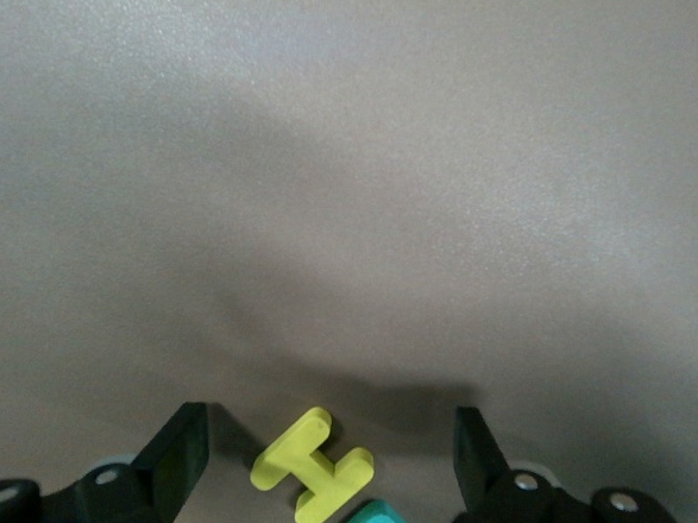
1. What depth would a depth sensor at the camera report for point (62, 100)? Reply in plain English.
That's 14 centimeters.
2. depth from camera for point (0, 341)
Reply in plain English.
Estimated at 15 centimeters.
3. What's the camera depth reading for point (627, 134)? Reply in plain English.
Somewhere near 14 centimeters.
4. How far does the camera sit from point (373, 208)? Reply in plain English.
It's 14 centimeters away.
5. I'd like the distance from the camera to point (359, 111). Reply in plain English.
Somewhere near 14 centimeters.
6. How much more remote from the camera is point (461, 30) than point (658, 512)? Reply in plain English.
It's 4 centimeters farther away.
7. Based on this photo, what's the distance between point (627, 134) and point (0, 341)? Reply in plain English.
Roughly 21 centimeters.
